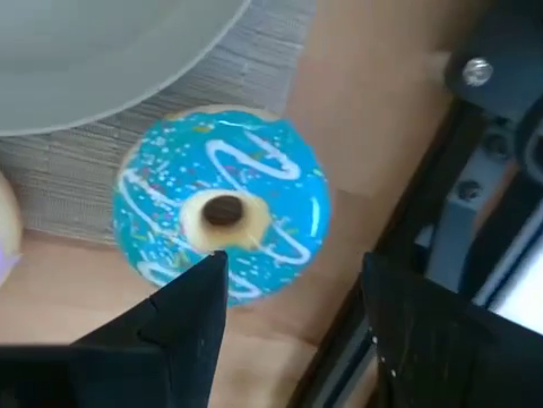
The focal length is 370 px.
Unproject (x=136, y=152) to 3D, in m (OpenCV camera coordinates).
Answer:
(-0.045, -0.017, 0.122)

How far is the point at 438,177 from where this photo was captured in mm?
157

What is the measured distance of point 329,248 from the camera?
182mm

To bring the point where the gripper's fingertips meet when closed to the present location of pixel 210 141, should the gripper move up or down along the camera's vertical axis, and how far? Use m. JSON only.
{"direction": "up", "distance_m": 0.040}

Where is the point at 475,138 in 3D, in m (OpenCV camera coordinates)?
(0.081, -0.026, 0.145)

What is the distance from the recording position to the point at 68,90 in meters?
0.119

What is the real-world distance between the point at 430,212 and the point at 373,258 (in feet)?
0.231

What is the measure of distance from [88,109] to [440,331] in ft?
0.380

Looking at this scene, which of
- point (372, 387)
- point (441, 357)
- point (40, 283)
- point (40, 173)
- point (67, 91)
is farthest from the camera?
point (372, 387)

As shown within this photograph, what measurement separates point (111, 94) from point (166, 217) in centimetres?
4.3

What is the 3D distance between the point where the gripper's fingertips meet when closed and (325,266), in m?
0.080

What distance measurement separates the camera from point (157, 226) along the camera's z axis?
4.95 inches

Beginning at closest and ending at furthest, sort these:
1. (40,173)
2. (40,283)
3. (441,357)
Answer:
(441,357), (40,173), (40,283)

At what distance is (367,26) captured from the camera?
141 millimetres

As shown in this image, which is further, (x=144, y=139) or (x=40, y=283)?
(x=40, y=283)

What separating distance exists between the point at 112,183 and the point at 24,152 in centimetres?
3.3

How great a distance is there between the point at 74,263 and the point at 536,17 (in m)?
0.206

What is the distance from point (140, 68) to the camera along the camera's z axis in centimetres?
11.9

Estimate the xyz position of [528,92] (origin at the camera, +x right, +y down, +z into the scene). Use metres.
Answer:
(0.096, -0.042, 0.136)

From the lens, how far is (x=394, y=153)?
0.543ft

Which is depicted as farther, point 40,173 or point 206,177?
point 40,173

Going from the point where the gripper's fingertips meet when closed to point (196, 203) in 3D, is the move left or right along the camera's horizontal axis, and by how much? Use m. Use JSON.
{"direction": "left", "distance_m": 0.036}

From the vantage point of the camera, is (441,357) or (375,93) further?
(375,93)

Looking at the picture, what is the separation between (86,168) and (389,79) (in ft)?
0.420

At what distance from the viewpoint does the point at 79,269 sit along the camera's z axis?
0.541ft

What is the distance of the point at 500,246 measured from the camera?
0.577ft

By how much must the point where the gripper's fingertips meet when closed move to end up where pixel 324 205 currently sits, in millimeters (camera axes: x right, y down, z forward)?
(9, -19, 26)
